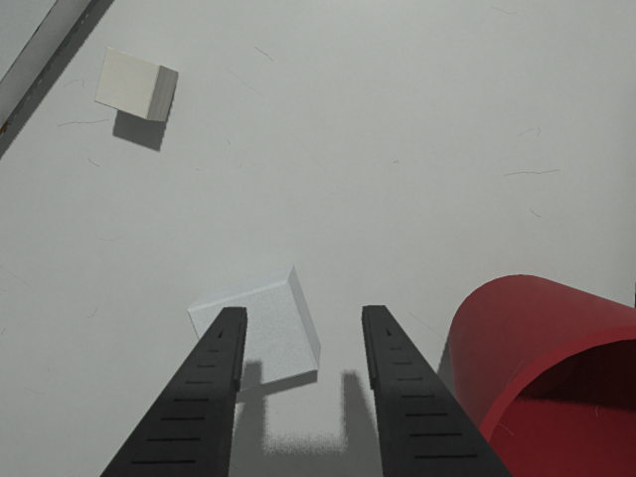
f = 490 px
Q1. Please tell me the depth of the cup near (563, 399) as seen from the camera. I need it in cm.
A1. 17.5 cm

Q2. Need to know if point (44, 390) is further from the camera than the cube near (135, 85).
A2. Yep

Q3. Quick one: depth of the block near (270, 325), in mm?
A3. 165 mm

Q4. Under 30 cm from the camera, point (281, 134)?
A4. Yep

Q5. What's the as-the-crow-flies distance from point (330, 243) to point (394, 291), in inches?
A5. 1.2 in

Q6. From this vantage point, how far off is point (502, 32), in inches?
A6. 6.4 in

